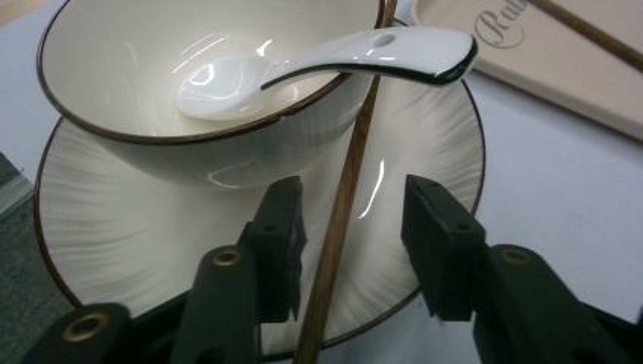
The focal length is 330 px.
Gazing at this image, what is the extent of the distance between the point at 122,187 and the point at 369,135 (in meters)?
0.119

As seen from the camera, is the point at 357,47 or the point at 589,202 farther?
the point at 589,202

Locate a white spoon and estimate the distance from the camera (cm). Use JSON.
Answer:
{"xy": [319, 65], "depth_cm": 9.1}

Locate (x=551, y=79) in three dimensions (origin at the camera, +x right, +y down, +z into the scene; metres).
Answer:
(0.129, -0.058, 0.184)

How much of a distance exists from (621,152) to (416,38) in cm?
15.0

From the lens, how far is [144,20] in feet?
0.460

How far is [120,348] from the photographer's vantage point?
0.053 meters

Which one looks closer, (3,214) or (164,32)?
(164,32)

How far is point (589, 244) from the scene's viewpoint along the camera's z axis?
0.139 m

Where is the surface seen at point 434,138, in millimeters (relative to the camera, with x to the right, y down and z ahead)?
(52, -20, 153)

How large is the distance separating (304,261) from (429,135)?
0.270ft

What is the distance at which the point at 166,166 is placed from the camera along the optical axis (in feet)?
0.309

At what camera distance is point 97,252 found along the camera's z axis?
0.129 m

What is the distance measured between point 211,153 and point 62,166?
96 millimetres

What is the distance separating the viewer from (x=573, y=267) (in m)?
0.135

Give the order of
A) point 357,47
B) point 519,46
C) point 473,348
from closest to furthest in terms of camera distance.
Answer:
point 357,47
point 473,348
point 519,46

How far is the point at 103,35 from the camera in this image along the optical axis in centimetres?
12.9

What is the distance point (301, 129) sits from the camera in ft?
0.307
